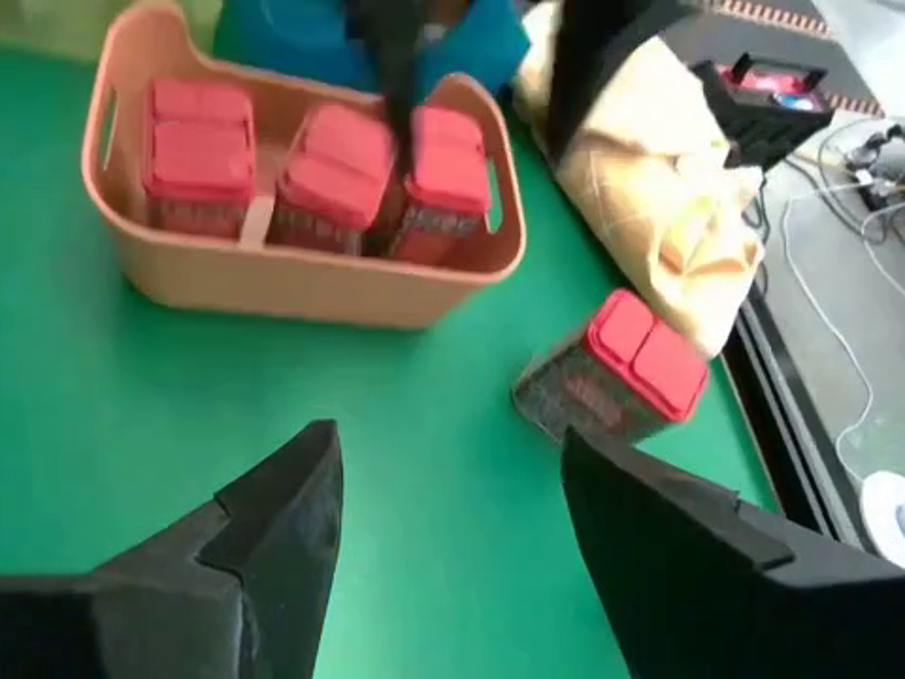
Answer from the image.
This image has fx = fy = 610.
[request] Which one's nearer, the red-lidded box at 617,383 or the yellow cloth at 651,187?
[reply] red-lidded box
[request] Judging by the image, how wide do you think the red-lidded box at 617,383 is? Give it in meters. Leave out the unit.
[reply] 0.089
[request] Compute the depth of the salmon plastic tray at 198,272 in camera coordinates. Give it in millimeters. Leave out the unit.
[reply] 274
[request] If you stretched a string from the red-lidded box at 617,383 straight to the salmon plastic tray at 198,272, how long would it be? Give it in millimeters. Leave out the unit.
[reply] 207
